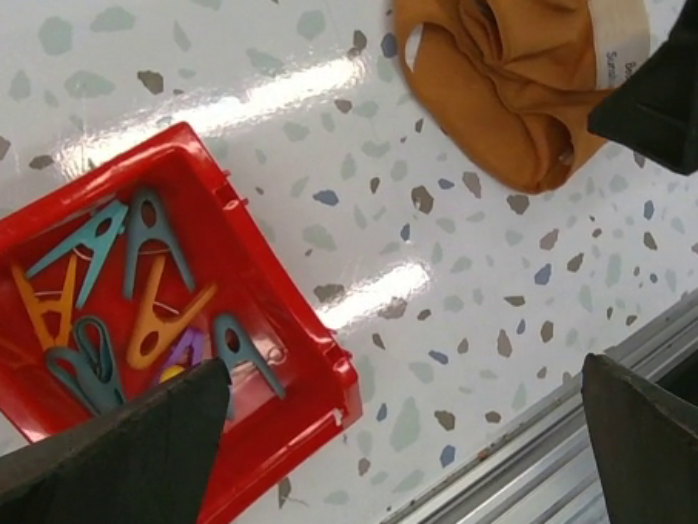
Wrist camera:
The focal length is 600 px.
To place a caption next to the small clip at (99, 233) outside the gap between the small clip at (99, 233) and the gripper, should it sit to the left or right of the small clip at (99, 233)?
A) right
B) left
B
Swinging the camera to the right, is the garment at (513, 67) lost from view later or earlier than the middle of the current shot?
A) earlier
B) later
B
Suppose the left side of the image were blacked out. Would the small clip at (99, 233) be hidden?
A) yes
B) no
A
